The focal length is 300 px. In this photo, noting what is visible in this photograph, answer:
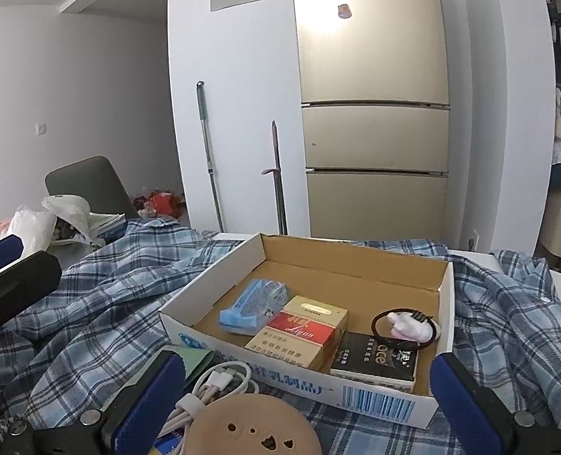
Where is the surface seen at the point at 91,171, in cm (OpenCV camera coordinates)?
(-70.8, -23.3, 96.0)

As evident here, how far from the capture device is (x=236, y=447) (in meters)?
0.135

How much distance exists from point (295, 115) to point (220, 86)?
486 millimetres

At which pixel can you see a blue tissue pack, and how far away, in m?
(254, 305), 0.272 m

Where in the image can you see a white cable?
(208, 386)

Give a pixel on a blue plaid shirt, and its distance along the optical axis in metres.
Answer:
[86,313], 0.289 metres

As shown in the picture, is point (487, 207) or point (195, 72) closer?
point (487, 207)

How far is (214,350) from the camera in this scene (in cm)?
22.5

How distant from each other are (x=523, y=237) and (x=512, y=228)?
7.5 centimetres

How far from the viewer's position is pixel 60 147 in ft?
6.785

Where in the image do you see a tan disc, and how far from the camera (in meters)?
(254, 453), 0.135 meters

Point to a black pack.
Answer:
(376, 357)

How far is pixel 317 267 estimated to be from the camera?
1.207 ft

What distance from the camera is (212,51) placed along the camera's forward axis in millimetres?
1524

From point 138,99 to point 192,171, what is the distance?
5.716 feet

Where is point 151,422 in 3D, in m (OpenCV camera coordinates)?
(-0.041, 0.057, 0.071)

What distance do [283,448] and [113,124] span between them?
3.199 m

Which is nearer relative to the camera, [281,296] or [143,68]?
[281,296]

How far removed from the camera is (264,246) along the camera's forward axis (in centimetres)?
39.7

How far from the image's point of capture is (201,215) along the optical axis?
1.954 metres

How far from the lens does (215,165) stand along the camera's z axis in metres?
1.791

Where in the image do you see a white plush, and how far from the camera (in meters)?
(407, 328), 0.221 meters

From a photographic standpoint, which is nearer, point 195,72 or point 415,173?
point 415,173
